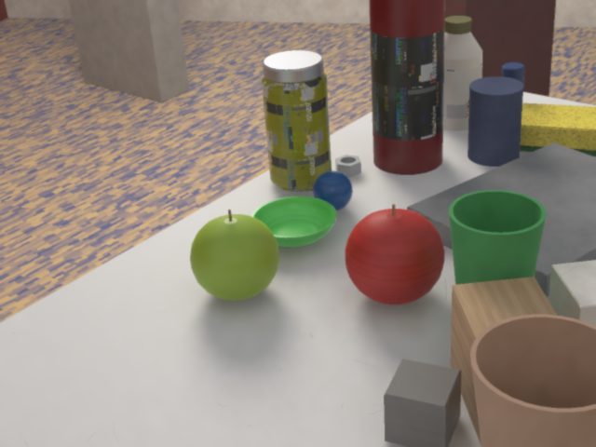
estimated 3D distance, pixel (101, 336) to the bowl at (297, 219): 23.4 centimetres
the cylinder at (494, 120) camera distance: 92.3 centimetres
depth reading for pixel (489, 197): 67.0 centimetres
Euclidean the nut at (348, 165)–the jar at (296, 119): 9.4 centimetres
